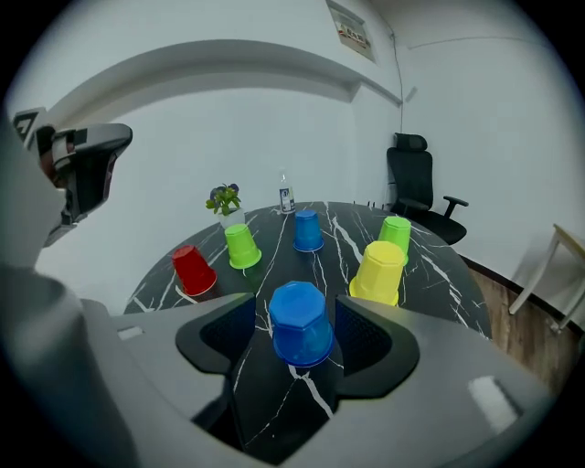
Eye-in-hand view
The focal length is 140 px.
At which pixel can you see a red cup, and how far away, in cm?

(194, 271), 20.5 cm

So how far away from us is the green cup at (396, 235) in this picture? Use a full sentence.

Along the camera's viewing axis, the green cup at (396, 235) is 19.9 cm out.

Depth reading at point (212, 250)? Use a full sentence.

The distance between the lens and point (212, 250) is 34.4 cm.

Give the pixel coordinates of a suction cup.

I don't see any suction cup in this image.

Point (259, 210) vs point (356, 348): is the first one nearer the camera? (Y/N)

N.

